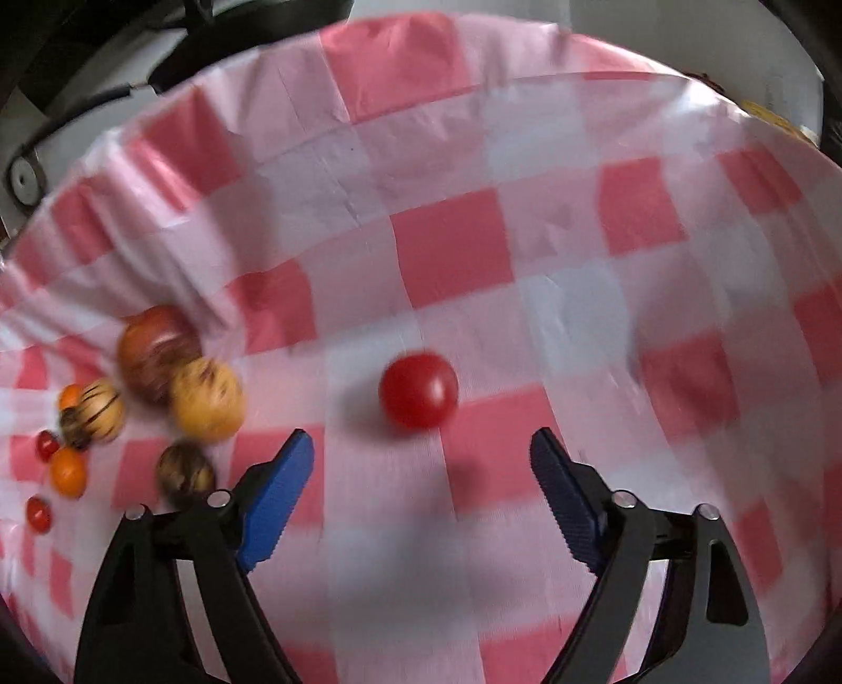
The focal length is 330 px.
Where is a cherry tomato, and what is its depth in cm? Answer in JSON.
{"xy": [419, 385], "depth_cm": 13.6}
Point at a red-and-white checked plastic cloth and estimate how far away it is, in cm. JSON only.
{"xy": [618, 255], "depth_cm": 15.0}
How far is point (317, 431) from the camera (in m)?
0.16
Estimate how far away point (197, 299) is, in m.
0.17
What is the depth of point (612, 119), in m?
0.12
